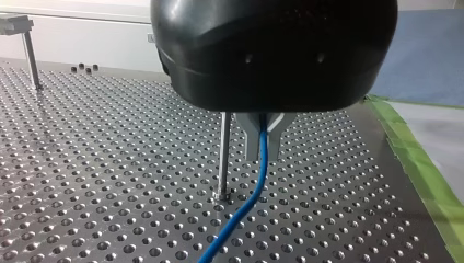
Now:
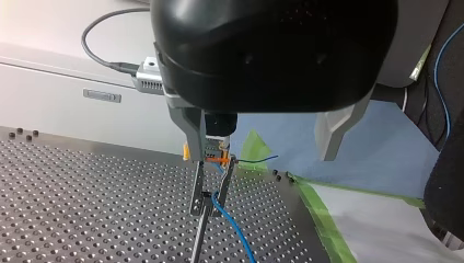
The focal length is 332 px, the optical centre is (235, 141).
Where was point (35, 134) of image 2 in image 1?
[95, 67]
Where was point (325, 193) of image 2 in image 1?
[405, 108]
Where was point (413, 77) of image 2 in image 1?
out of view
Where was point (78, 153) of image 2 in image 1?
[131, 81]
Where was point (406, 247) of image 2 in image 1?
out of view
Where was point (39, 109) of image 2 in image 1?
[111, 58]
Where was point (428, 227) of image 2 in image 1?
out of view
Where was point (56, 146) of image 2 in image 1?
[112, 76]
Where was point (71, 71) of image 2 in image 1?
[134, 17]
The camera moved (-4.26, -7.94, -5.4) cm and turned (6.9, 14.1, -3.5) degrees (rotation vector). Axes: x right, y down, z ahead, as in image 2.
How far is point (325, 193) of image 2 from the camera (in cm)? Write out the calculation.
In image 1: (405, 108)
Lens distortion: small
With the camera's turn undone = (405, 108) rotated by (-6.9, -14.1, 3.5) degrees = (312, 157)
Disparity in y = 157 − 193 = -36 px
Pixels from centre = 157 − 141 = 16 px
Depth = (focal length × move down − pixels from centre × move ahead) / disparity = (332 × (-7.94) − 16 × (-5.4)) / (-36) = (-2636.08 − (-86.4)) / (-36) = -2549.68 / (-36) = 70.8 cm
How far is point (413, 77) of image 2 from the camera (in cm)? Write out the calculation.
In image 1: out of view, so can't triangulate
Depth ≈ 115.2 cm
